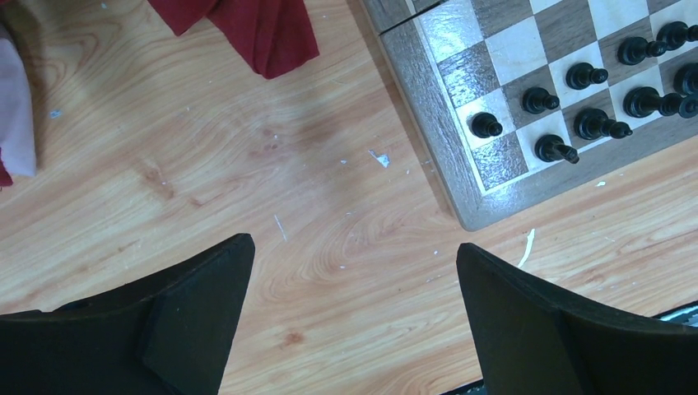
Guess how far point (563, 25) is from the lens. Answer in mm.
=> Around 206 millimetres.
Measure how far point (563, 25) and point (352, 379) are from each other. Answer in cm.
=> 31.6 centimetres or so.
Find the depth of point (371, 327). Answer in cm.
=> Roughly 30.5 centimetres.
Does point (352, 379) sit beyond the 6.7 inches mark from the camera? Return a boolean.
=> True
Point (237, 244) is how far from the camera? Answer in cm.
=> Its depth is about 13.0 centimetres.
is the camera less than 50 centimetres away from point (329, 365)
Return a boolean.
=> True
